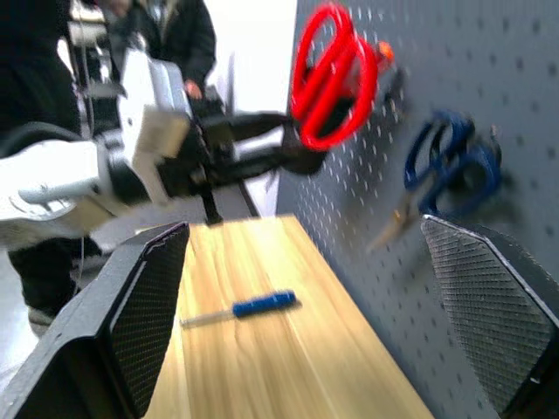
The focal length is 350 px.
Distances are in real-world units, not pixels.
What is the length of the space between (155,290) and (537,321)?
0.075 meters

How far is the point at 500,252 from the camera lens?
0.238ft

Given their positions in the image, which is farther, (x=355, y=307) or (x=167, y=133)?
(x=355, y=307)

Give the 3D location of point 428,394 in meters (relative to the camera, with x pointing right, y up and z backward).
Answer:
(0.166, -0.203, -0.366)

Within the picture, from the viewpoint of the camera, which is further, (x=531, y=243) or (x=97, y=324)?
(x=531, y=243)

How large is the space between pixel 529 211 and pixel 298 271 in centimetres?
34.9

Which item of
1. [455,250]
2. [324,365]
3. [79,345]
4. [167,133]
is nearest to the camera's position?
[79,345]

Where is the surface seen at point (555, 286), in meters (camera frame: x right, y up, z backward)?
(0.053, -0.015, -0.064)

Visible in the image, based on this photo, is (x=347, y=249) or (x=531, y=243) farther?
(x=347, y=249)

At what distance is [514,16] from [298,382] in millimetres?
382

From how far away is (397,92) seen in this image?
36.1 cm

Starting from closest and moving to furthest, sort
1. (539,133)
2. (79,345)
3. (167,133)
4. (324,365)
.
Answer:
(79,345) < (167,133) < (539,133) < (324,365)

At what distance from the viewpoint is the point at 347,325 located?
45.4 cm

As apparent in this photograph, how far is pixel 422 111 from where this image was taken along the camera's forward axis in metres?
0.330

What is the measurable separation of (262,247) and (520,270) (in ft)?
1.733

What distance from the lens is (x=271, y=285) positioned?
1.665ft

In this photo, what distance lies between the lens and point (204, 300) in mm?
471

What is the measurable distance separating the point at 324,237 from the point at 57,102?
2.628ft

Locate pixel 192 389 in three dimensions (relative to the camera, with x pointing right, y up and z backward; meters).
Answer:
(-0.086, -0.193, -0.358)

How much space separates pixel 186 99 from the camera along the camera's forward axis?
189 millimetres

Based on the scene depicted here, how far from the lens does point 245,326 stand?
0.437 m

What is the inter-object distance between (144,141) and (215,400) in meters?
0.285

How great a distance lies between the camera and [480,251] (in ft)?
0.254
